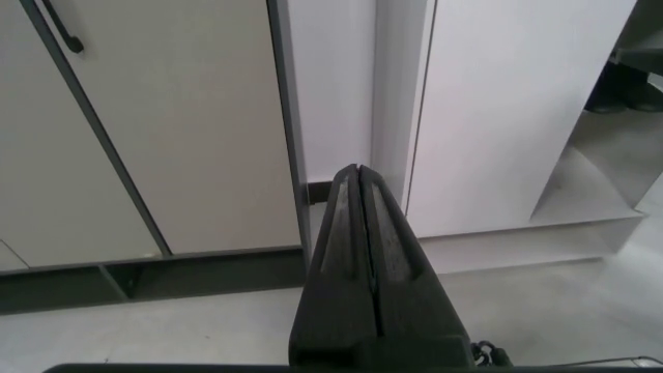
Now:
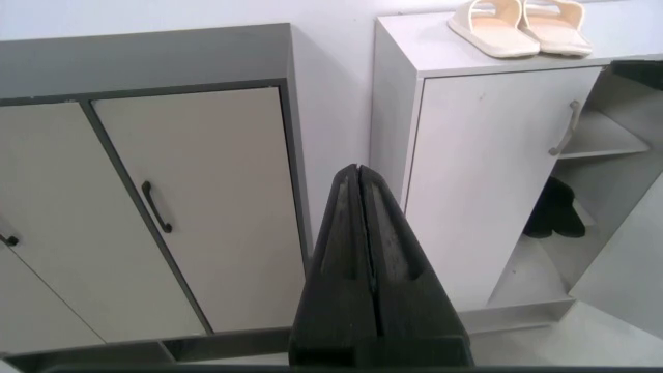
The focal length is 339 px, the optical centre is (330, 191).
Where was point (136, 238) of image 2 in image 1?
[32, 69]
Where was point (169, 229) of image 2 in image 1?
[78, 47]
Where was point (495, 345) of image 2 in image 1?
[537, 281]
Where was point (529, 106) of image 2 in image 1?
out of view
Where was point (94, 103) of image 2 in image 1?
out of view
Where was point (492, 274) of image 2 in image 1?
[543, 166]
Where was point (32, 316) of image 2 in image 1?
out of view
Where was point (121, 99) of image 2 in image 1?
out of view
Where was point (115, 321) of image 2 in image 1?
[34, 231]
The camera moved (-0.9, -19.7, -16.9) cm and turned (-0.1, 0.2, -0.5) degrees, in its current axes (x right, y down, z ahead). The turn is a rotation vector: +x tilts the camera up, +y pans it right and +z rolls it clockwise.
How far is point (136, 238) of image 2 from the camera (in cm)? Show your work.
Match in image 1: (32, 69)
Lens distortion: small
Without the rotation = (32, 69) rotated by (0.1, -0.2, 0.5) degrees = (31, 65)
Disparity in y = 65 - 238 = -173 px
Pixels from centre = 65 - 191 = -126 px
Depth = (focal length * move down - pixels from centre * move ahead) / disparity = (339 * (-19.7) - (-126) * (-16.9)) / (-173) = (-6678.3 - 2129.4) / (-173) = -8807.7 / (-173) = 50.9 cm
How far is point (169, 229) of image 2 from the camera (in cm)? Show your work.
Match in image 1: (78, 47)
Lens distortion: small
Without the rotation = (78, 47) rotated by (0.1, -0.2, 0.5) degrees = (77, 44)
Disparity in y = 44 - 229 = -185 px
Pixels from centre = 44 - 191 = -147 px
Depth = (focal length * move down - pixels from centre * move ahead) / disparity = (339 * (-19.7) - (-147) * (-16.9)) / (-185) = (-6678.3 - 2484.3) / (-185) = -9162.6 / (-185) = 49.5 cm
